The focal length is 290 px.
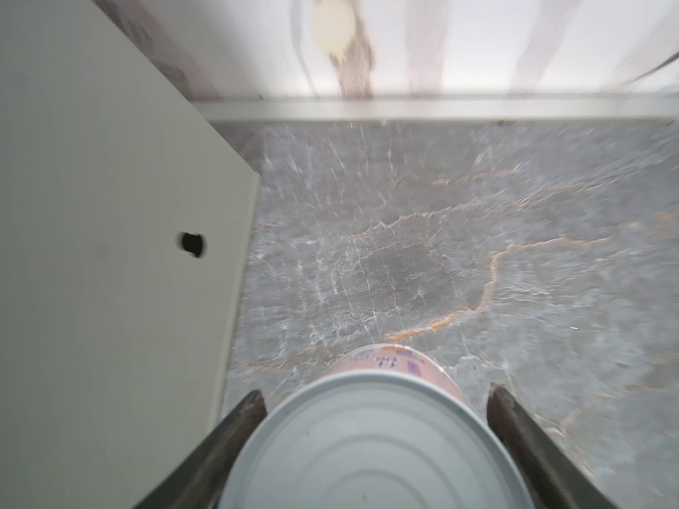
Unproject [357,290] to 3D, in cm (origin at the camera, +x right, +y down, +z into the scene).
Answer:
(1.6, 2.7, 23.4)

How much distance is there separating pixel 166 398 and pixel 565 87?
39.3 cm

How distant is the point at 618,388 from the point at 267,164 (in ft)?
1.068

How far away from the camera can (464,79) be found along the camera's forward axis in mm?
255

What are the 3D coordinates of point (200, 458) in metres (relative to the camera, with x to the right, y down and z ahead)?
(-0.032, 0.044, 0.073)

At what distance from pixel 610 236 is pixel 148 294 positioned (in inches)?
12.54

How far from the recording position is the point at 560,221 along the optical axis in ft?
0.699

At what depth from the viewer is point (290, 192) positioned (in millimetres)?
262

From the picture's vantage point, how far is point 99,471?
0.490 ft

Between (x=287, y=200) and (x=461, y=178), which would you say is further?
(x=287, y=200)

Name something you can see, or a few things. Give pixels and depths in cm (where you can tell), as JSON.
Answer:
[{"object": "floor", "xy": [486, 264], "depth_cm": 21.8}, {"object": "pink can", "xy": [367, 444]}]

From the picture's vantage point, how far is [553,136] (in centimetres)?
22.7

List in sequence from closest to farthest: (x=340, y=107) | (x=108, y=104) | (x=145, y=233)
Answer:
(x=108, y=104)
(x=145, y=233)
(x=340, y=107)

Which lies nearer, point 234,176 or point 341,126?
point 234,176

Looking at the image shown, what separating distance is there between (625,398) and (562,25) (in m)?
0.268

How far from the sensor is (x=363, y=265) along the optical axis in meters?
0.237

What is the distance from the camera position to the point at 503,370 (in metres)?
0.203

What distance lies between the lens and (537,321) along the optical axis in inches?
8.01
